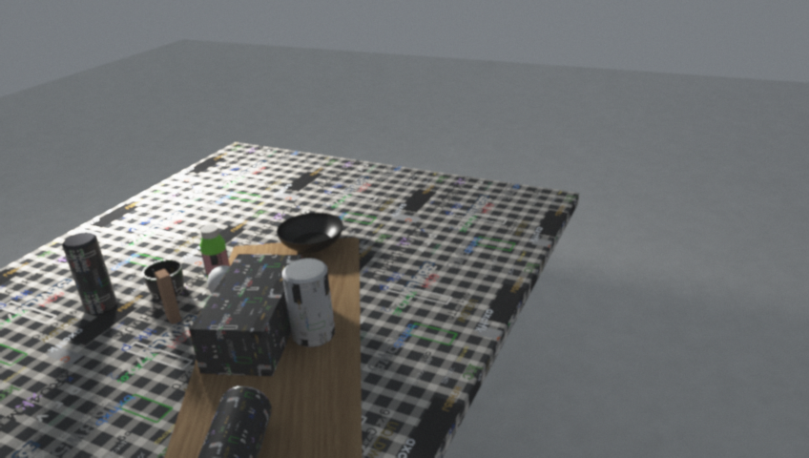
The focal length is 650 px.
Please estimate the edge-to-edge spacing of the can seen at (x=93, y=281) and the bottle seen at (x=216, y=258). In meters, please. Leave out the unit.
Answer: 0.151
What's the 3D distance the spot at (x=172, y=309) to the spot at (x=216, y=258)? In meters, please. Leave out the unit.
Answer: 0.126
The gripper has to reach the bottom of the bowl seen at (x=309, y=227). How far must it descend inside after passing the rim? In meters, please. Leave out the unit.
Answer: 0.032
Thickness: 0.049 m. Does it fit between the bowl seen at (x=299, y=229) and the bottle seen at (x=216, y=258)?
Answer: yes
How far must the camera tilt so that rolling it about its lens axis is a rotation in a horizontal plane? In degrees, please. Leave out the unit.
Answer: 61
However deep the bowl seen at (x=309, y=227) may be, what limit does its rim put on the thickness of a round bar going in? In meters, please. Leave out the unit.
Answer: 0.124
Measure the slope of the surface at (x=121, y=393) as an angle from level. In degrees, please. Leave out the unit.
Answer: 0
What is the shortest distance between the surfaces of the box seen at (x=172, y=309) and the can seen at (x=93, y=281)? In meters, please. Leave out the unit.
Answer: 0.105
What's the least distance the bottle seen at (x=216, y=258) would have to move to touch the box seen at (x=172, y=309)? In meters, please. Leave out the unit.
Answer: 0.096
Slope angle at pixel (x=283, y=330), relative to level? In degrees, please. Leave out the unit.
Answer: 90
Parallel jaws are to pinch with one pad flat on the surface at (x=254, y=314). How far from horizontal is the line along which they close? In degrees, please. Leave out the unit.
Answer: 90
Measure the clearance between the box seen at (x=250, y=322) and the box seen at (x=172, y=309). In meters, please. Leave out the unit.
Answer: 0.081
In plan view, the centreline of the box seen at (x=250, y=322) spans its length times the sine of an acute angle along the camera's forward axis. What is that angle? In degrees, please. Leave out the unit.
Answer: 84
